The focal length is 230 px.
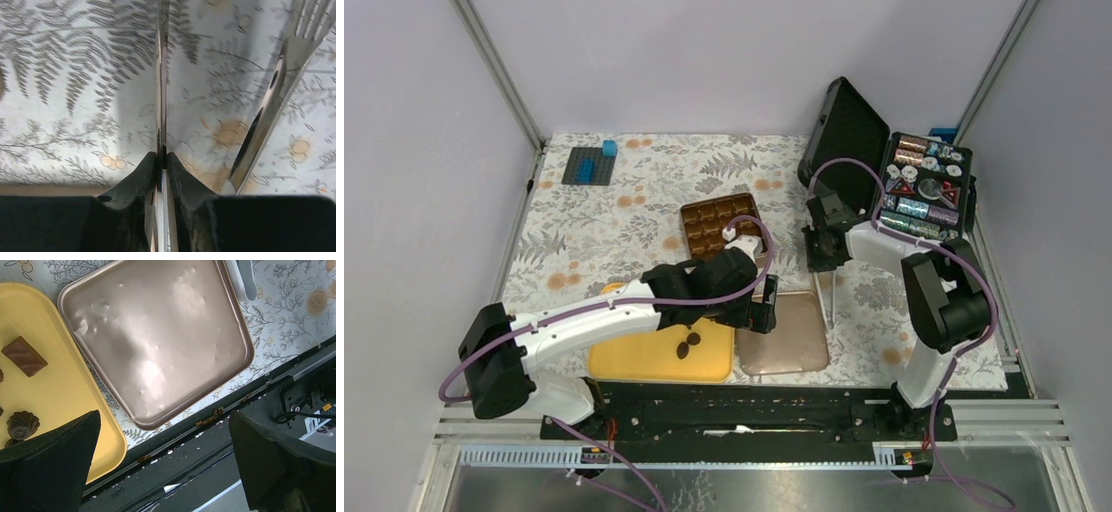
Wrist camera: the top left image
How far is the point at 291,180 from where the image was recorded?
0.16 meters

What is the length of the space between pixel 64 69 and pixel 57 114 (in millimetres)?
32

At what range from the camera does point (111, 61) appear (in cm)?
13.2

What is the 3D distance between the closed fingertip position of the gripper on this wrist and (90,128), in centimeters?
5.1

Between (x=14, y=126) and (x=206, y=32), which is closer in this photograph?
(x=206, y=32)

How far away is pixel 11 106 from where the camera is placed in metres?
0.15

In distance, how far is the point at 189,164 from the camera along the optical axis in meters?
0.16

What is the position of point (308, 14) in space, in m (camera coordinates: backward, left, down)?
(-0.115, -0.071, -0.056)

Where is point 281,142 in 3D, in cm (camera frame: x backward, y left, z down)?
(-14.5, -7.2, 1.1)

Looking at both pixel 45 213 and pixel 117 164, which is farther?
pixel 117 164

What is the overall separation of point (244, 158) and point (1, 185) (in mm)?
191

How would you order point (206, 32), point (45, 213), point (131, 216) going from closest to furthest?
1. point (45, 213)
2. point (131, 216)
3. point (206, 32)

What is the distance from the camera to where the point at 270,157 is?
0.15 meters

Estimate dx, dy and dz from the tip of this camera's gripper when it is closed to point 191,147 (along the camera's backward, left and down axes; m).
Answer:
(-0.002, -0.020, -0.006)

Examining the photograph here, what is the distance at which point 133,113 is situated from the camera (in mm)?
144

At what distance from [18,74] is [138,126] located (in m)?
0.08

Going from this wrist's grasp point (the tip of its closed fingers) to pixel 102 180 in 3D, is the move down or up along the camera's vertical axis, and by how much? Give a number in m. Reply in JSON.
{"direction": "down", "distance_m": 0.021}

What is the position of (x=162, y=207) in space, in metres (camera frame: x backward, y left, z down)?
(-0.172, 0.005, 0.062)

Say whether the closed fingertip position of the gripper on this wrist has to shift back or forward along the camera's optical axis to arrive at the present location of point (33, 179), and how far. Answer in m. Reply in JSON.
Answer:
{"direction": "forward", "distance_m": 0.024}

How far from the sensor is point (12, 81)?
0.461 ft

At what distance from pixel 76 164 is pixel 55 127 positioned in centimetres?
3.1

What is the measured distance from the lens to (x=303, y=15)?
0.12 metres

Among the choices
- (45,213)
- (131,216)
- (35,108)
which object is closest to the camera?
(45,213)

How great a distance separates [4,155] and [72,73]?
0.09m

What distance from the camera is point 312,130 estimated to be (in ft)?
0.46

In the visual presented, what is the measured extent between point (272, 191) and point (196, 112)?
0.268 feet

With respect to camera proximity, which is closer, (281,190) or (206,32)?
(206,32)
